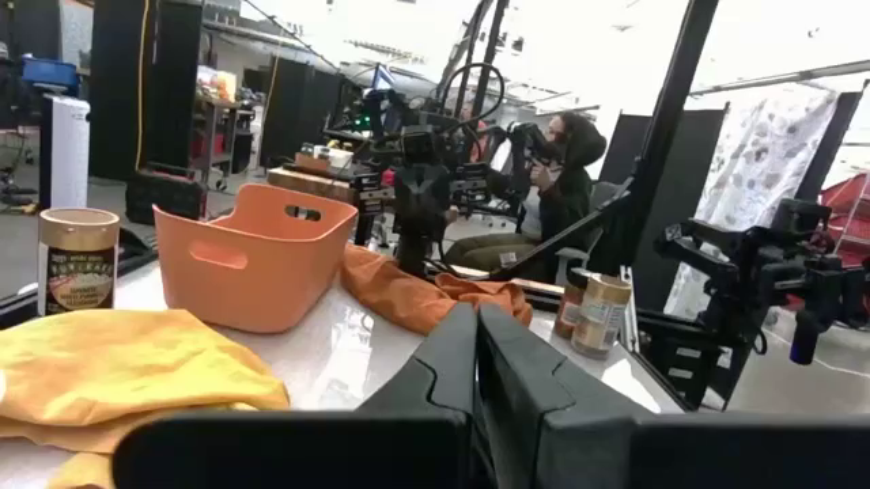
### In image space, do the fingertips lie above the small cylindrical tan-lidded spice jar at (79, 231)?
no

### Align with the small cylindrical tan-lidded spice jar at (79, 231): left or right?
left

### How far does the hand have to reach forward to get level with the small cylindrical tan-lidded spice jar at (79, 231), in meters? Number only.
0.278

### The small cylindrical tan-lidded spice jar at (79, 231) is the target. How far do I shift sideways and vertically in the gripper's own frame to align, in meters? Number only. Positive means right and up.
-0.335, -0.065

